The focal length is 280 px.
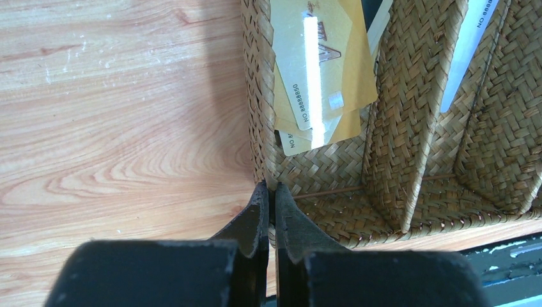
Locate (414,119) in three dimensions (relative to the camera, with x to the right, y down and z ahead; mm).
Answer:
(75, -20, 149)

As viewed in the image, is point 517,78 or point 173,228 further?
point 173,228

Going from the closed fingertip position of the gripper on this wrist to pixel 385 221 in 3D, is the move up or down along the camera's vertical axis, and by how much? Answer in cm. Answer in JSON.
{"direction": "down", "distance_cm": 2.3}

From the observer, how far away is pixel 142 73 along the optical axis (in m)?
0.162

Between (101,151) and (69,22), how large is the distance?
77 millimetres

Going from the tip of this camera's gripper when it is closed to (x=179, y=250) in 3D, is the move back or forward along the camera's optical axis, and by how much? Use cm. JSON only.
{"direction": "back", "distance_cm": 11.6}

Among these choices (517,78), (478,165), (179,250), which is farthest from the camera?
(478,165)

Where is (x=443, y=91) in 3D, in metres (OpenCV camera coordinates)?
(0.083, -0.032, 0.136)

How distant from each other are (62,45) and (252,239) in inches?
6.13

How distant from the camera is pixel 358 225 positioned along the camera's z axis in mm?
170

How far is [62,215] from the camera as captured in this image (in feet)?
0.648

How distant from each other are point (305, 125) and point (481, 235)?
0.258 m

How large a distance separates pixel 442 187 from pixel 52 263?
1.005ft

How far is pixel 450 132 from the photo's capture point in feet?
0.666

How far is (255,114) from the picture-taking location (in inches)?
5.65

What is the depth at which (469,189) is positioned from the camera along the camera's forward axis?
7.87 inches

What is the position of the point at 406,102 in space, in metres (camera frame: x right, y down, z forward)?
(0.073, -0.030, 0.154)

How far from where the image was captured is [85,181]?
0.616 feet

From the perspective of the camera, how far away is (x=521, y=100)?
6.59 inches

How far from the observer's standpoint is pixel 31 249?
0.677ft

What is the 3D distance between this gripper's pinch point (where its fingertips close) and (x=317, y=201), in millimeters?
56

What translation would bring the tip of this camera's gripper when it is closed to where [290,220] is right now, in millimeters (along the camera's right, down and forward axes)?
(6, 4, -56)

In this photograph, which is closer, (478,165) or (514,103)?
(514,103)

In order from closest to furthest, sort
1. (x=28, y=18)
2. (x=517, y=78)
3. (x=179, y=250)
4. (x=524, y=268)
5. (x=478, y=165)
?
(x=179, y=250), (x=28, y=18), (x=517, y=78), (x=478, y=165), (x=524, y=268)

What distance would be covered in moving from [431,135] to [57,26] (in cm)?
20.4

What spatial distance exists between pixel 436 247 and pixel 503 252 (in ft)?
0.323

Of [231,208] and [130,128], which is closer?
[130,128]
